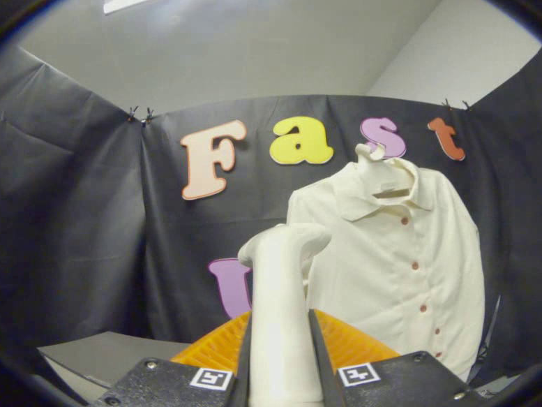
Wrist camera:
quick q: the cream shirt seen at x=406, y=269 under 58 cm from the cam? Answer yes or no. -> Yes.
Looking at this photo, is the surface at x=215, y=77 or the surface at x=274, y=163 farther from where the picture was taken? -> The surface at x=215, y=77.
Not the pixel distance, the real one: how far is the cream shirt seen at x=406, y=269 from the surface at x=215, y=54, in centimeters? -> 227.6 cm.
Range to the surface at x=419, y=250, in centimeters? -> 35.4 cm.
Please estimate how far the surface at x=310, y=211 lies from the surface at x=422, y=144. Report lengths in centimeters. -> 82.4 cm.
In this image, is the surface at x=310, y=211 over 100 cm away from the camera? Answer yes or no. -> No.
What is the distance between the camera and the surface at x=422, y=144, in centimeters? -> 84.3 cm.
